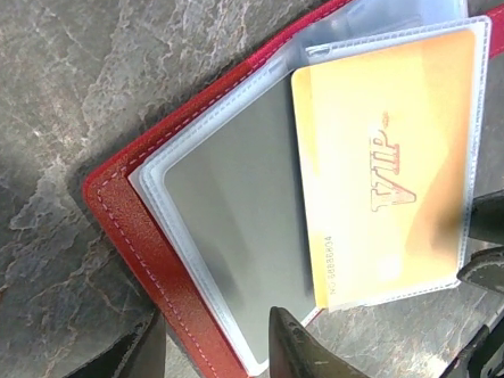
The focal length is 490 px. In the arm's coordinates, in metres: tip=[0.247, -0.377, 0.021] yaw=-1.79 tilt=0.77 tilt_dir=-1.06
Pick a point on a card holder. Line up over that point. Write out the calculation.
Card holder: pixel (345, 19)
Where the gripper would land: (208, 313)
Offset right in the image ≈ 0.053 m
Offset up in the image ≈ 0.083 m
Image right, in the arm's axes = (cos(yaw), sin(yaw)) = (cos(-1.79), sin(-1.79)) = (-0.217, -0.976)
Image up, in the arm's axes = (-sin(yaw), cos(yaw)) = (0.976, -0.217)
Move = offset right × image right + offset up × image up = 0.053 × (-0.217, -0.976) + 0.083 × (0.976, -0.217) = (0.070, -0.070) m
Target = tip + move = (0.247, -0.377) + (0.070, -0.070) = (0.317, -0.447) m
Length of the move = √(0.070² + (-0.070)²) = 0.099 m
Lined up to begin with (within 0.02 m)? 0.099 ≥ 0.02, so no
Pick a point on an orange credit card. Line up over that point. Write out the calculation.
Orange credit card: pixel (388, 100)
Where the gripper would land: (208, 313)
Offset right in the image ≈ 0.052 m
Offset up in the image ≈ 0.061 m
Image right, in the arm's axes = (cos(yaw), sin(yaw)) = (cos(-1.79), sin(-1.79)) = (-0.217, -0.976)
Image up, in the arm's axes = (-sin(yaw), cos(yaw)) = (0.976, -0.217)
Move = offset right × image right + offset up × image up = 0.052 × (-0.217, -0.976) + 0.061 × (0.976, -0.217) = (0.048, -0.064) m
Target = tip + move = (0.247, -0.377) + (0.048, -0.064) = (0.295, -0.441) m
Length of the move = √(0.048² + (-0.064)²) = 0.080 m
Lined up to begin with (within 0.02 m)? 0.080 ≥ 0.02, so no
